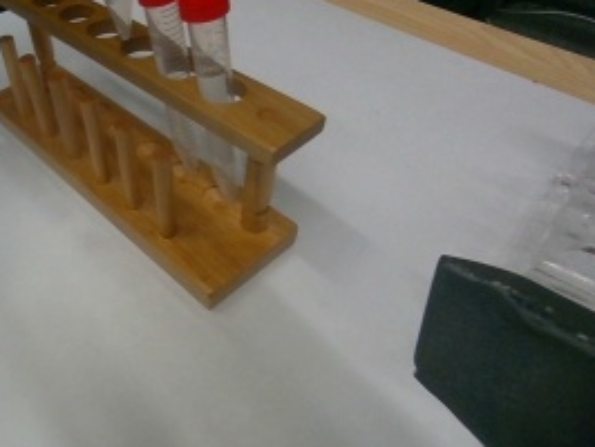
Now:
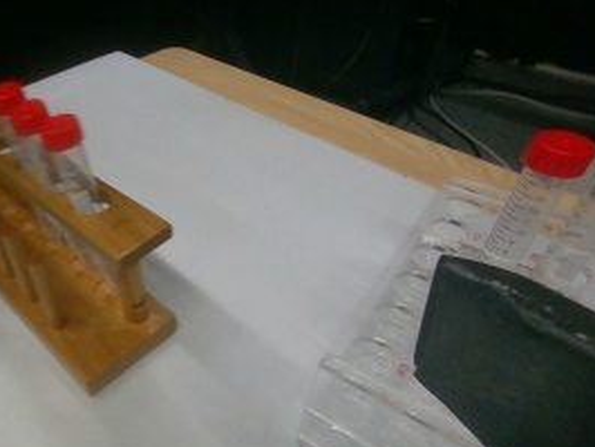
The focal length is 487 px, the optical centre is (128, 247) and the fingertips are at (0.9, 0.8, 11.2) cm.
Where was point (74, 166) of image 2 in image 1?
[211, 45]
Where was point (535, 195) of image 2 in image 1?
out of view
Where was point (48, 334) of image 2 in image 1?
[156, 242]
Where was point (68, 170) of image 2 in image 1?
[204, 50]
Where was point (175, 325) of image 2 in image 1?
[294, 236]
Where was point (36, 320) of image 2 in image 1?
[141, 228]
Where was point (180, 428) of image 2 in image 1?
[312, 343]
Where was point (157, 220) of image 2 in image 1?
[308, 110]
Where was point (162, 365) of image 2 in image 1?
[282, 278]
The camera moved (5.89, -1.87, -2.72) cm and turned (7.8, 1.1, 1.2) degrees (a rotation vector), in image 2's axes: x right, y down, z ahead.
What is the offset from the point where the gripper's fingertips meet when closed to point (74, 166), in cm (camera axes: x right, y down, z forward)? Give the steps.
In image 1: (211, 45)
Lens distortion: small
Corrected for the turn = (211, 45) rotated by (-7.8, -1.1, -1.2) degrees = (195, 118)
Disparity in x = 195 - 74 = 121 px
Pixels from centre = 195 - 128 = 67 px
Depth = (focal length * move right - pixels from centre * move ahead) / disparity = (487 * 5.89 - 67 * (-2.72)) / 121 = (2868.43 - (-182.24)) / 121 = 3050.67 / 121 = 25.2 cm
Right of the camera = (x - centre x) * depth / focal length = (74 - 128) * 25.2 / 487 = -2.8 cm
Down from the camera = (y - centre y) * depth / focal length = (166 - 247) * 25.2 / 487 = -4.2 cm
From the fingertips = (right, down, depth) - fingertips = (-2.8, -4.2, 25.2) - (0.9, 0.8, 11.2) = (-3.7, -5.0, 14.0) cm
If I closed now, would that point be between the fingertips? no
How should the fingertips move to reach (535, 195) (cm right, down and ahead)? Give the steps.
In image 1: out of view, so can't triangulate
Depth by eye ≈ 20.4 cm
Right of the camera ≈ 17.3 cm
Down from the camera ≈ -2.2 cm
From the fingertips = (right, down, depth) - fingertips = (17.3, -2.2, 20.4) - (0.9, 0.8, 11.2) = (16.4, -3.0, 9.2) cm
If I closed now, would that point be between the fingertips? no
